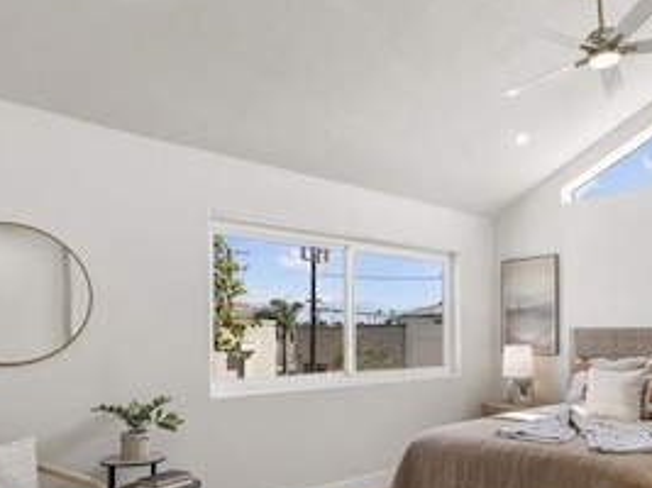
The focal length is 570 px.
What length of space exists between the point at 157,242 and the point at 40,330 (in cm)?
78

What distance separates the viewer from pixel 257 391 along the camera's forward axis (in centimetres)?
396

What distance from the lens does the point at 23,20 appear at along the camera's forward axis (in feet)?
9.78

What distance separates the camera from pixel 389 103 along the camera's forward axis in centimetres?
376

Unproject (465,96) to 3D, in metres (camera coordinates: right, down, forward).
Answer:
(0.94, -0.92, 3.77)

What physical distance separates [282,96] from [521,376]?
2.89 m

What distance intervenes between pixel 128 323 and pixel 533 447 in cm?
237

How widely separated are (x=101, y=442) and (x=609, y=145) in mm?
4249

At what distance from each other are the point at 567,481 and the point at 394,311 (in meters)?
2.66

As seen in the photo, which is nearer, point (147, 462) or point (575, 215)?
point (147, 462)

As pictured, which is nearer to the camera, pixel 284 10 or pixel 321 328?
pixel 284 10

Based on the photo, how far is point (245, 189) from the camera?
407 centimetres

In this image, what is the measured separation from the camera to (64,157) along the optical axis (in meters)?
3.48

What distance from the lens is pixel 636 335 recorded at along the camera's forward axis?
13.2 ft

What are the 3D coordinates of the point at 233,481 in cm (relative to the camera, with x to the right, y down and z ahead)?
(-57, 156, 368)

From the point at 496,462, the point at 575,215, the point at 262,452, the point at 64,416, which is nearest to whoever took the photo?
the point at 496,462

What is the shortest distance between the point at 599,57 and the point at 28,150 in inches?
115

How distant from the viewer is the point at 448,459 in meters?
2.92

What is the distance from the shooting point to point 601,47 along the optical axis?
273 centimetres

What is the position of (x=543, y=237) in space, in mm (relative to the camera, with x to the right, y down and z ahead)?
(1992, -42, 4951)

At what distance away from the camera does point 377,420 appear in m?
4.42

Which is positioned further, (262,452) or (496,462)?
(262,452)

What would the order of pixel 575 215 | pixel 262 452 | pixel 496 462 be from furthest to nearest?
pixel 575 215
pixel 262 452
pixel 496 462
